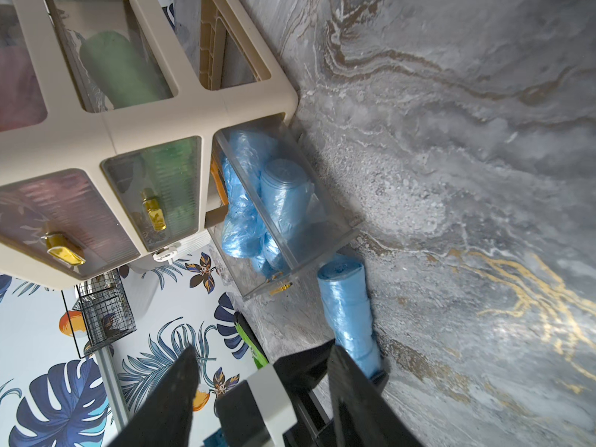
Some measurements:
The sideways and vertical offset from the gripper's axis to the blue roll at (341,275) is 2.4 in to the right and 1.7 in down.
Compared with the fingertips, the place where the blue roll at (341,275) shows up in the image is higher.
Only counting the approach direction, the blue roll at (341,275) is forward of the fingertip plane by 4.0 in.
